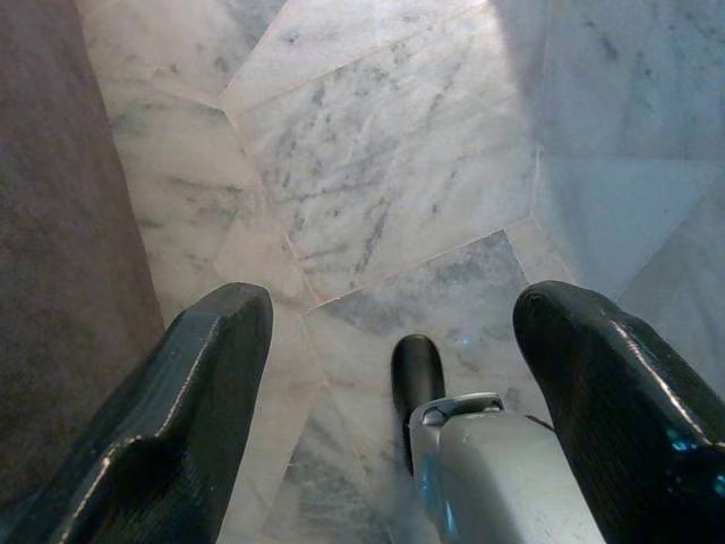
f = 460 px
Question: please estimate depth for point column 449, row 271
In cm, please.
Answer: 65 cm

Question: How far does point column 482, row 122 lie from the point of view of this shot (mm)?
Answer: 660 mm

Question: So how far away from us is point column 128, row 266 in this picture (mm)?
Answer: 531 mm

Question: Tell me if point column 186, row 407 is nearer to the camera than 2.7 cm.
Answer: No

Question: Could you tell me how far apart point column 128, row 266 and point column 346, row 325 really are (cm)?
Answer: 29 cm

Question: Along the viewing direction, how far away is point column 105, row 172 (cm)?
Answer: 55 cm

